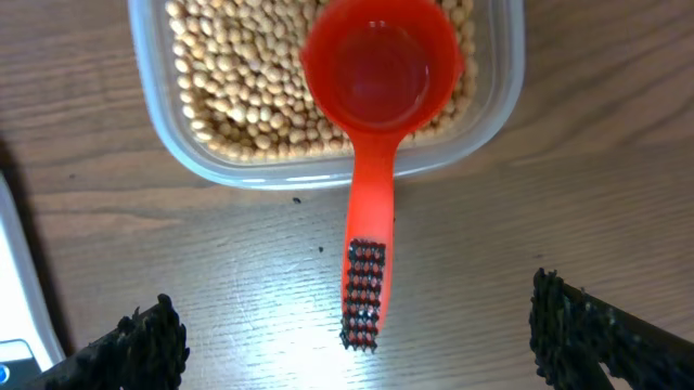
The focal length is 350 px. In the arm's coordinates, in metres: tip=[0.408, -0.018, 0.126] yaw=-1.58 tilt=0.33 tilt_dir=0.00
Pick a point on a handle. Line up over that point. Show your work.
Handle: at (370, 215)
Going straight down, the gripper lands at: (344, 260)
Error right in the picture ≈ 0.011 m
Error up in the picture ≈ 0.020 m
Picture right, in the arm's axes = (cos(yaw), sin(yaw)) = (cos(-1.58), sin(-1.58)) = (-0.009, -1.000)
Picture up, in the arm's axes = (-sin(yaw), cos(yaw)) = (1.000, -0.009)
Move = error right × picture right + error up × picture up = 0.011 × (-0.009, -1.000) + 0.020 × (1.000, -0.009) = (0.020, -0.011) m
New position = tip + move = (0.408, -0.018) + (0.020, -0.011) = (0.428, -0.029) m
Distance to move = √(0.020² + (-0.011)²) = 0.023 m
Lined up to begin with (within 0.02 m)? 0.023 ≥ 0.02, so no
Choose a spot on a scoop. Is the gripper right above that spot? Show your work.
Scoop: at (382, 59)
Going straight down, the gripper lands at: (344, 260)
Error right in the picture ≈ 0.016 m
Error up in the picture ≈ 0.088 m
Picture right, in the arm's axes = (cos(yaw), sin(yaw)) = (cos(-1.58), sin(-1.58)) = (-0.009, -1.000)
Picture up, in the arm's axes = (-sin(yaw), cos(yaw)) = (1.000, -0.009)
Move = error right × picture right + error up × picture up = 0.016 × (-0.009, -1.000) + 0.088 × (1.000, -0.009) = (0.088, -0.017) m
New position = tip + move = (0.408, -0.018) + (0.088, -0.017) = (0.496, -0.035) m
Distance to move = √(0.088² + (-0.017)²) = 0.090 m
Lined up (within 0.02 m)? 0.090 ≥ 0.02, so no
